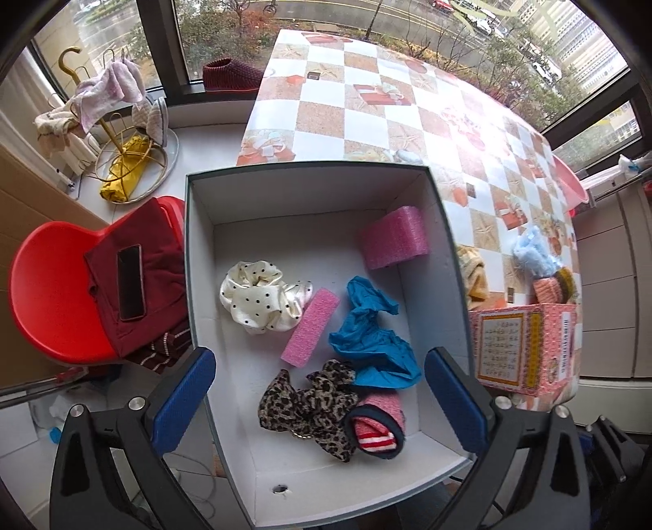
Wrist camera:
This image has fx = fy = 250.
Prompt: Depth of the leopard scrunchie at (306, 404) from the viewer?
Response: In this image, the depth of the leopard scrunchie at (306, 404) is roughly 20 cm.

Prompt: Give the depth of the worktop at (367, 101) relative to the camera.
Response: The z-distance from the camera to the worktop at (367, 101) is 32 cm.

Prompt: How far away from the viewer does the pink foam block at (311, 326) sit?
Response: Measured from the camera, the pink foam block at (311, 326) is 20 cm away.

Prompt: quick q: the surface at (509, 149) farther from cam than the blue cloth at (372, 343)? Reply YES or NO.
Response: YES.

Prompt: For my depth test, please say which of the dotted scrunchie at (261, 300) and the surface at (369, 247) is the farther object.
Response: Between the dotted scrunchie at (261, 300) and the surface at (369, 247), the more distant from the lens is the surface at (369, 247).

Prompt: Depth reading at the white box at (443, 260)?
Response: The white box at (443, 260) has a depth from the camera of 20 cm.

